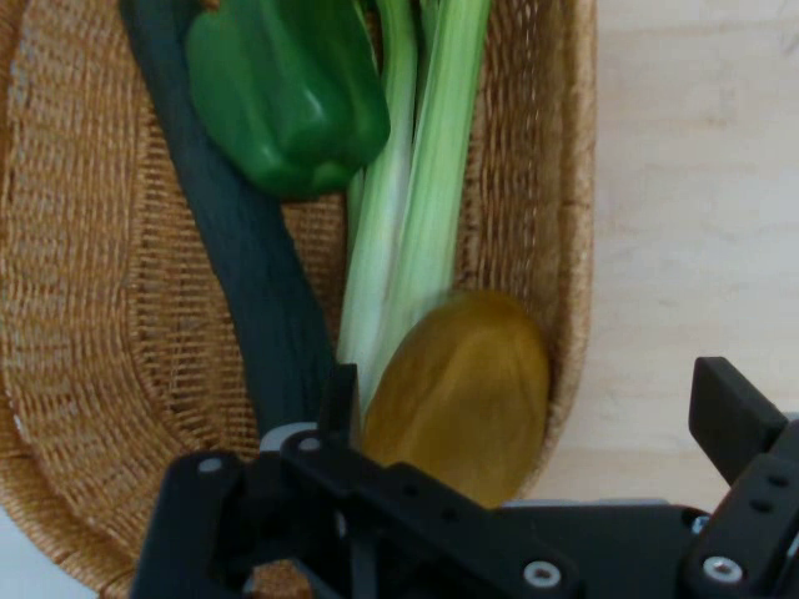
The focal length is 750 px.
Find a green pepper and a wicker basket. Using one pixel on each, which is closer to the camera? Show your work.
Green pepper: pixel (287, 90), depth ≈ 28.6 cm
Wicker basket: pixel (120, 362), depth ≈ 35.6 cm
Comparison: 28.6 < 35.6
Closer: green pepper
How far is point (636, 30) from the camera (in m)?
0.342
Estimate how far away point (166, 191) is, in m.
0.365
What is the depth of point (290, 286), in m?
0.308
